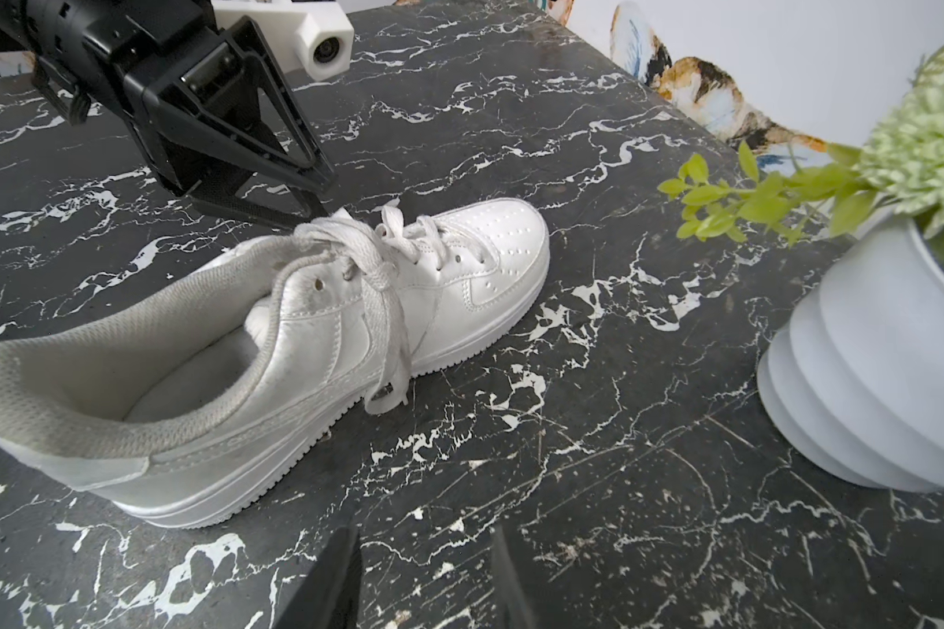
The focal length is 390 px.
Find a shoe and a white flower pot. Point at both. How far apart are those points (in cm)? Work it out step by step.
Shoe: at (167, 405), depth ≈ 18.3 cm
White flower pot: at (880, 362), depth ≈ 17.2 cm
Gap in the image plane ≈ 32.4 cm
Depth gap = 18.3 - 17.2 = 1.1 cm
Distance = sqrt(gap in the image plane^2 + depth gap^2) = sqrt(32.4^2 + 1.1^2) = 32.4 cm
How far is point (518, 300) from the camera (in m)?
0.24
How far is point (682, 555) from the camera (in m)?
0.20
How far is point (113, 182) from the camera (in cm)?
33.9
